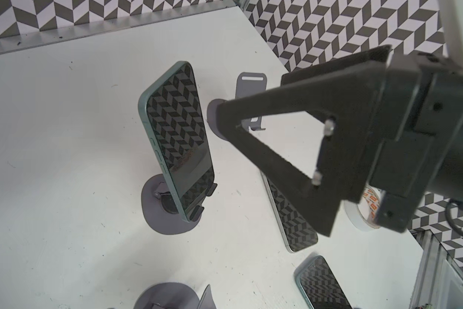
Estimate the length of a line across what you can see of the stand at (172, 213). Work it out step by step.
Real span ≈ 8.2 cm
Edges: (142, 189), (191, 229)
Span in pixels = √((191 - 142)² + (229 - 189)²) = 63 px
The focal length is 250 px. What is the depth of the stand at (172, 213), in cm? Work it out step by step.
Distance = focal length · real span / span in pixels = 250 · 8.2 / 63 = 32.5 cm
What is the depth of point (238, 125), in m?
0.14
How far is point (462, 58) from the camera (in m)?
0.10
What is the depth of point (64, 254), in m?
0.27
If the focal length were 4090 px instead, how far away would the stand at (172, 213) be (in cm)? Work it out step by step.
Distance = focal length · real span / span in pixels = 4090 · 8.2 / 63 = 532.3 cm
